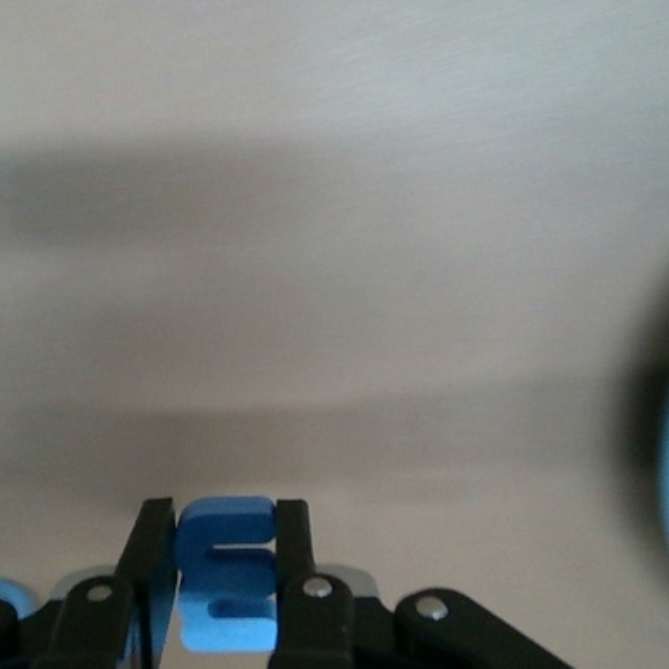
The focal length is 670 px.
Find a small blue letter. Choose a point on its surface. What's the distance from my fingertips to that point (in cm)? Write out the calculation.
Where the fingertips would meet: pixel (224, 532), depth: about 16.4 cm
Small blue letter: pixel (227, 561), depth: about 14.8 cm
Ahead = object depth - fingertip depth = 14.8 - 16.4 = -1.6 cm
Right of the fingertips: about 0.2 cm
Down from the fingertips: about 0.1 cm
Total distance = sqrt(ahead^2 + right^2 + down^2) = sqrt((-1.6)^2 + 0.2^2 + 0.1^2) = 1.6 cm
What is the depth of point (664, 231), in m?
0.20
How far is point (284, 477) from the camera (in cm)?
22.9
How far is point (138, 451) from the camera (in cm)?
22.7
